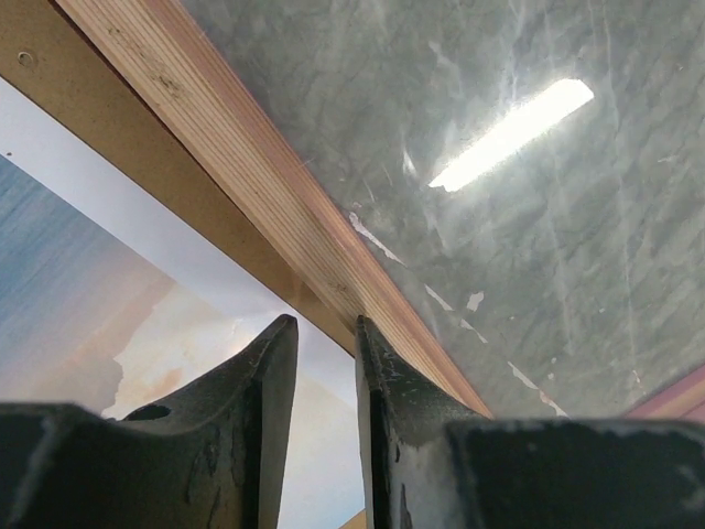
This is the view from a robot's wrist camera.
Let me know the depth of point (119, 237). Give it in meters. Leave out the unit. 0.139
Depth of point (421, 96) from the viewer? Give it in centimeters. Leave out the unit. 14.5
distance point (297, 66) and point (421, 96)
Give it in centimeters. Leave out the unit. 3.8
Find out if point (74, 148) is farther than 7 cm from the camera yes
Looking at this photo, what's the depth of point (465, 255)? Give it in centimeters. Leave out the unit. 17.3
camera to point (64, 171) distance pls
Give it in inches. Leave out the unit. 5.0
